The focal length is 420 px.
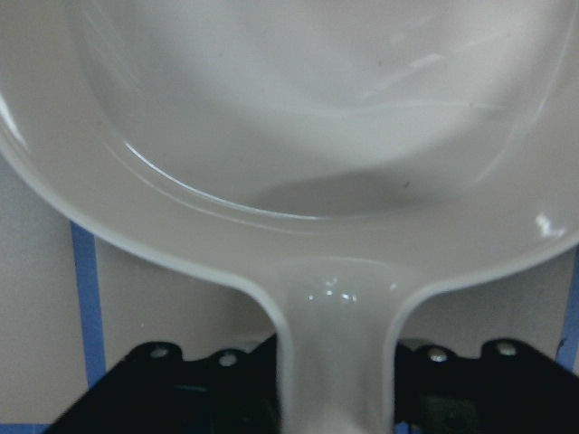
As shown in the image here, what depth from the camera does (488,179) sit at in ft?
0.600

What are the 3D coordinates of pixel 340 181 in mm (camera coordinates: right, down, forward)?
(19, -15, 182)

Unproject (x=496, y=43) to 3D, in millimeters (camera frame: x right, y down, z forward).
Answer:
(81, -70, 171)

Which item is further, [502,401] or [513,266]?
[513,266]

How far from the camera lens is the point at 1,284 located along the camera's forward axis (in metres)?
0.193

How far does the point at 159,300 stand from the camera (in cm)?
19.9

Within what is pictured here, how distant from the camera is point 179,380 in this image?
99 millimetres

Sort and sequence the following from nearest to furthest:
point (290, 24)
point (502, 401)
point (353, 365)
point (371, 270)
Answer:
point (502, 401) → point (353, 365) → point (371, 270) → point (290, 24)

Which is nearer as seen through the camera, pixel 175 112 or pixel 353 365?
pixel 353 365

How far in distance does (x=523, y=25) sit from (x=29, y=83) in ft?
0.626

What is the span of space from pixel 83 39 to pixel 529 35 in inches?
6.96

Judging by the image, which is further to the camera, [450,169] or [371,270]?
[450,169]

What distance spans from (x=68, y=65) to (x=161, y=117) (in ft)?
0.127

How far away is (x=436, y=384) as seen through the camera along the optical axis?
0.327ft

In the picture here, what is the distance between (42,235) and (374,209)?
14.8 centimetres

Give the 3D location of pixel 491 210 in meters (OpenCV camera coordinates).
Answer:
(0.082, -0.002, 0.179)

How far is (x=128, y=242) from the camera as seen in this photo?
168 mm

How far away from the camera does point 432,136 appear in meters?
0.179

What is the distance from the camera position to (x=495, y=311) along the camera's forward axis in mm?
210

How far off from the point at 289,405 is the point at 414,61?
0.452 feet

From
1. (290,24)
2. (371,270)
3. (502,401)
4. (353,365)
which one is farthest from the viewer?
(290,24)

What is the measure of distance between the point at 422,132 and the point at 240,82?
79mm

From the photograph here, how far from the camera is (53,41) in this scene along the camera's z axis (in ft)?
0.521
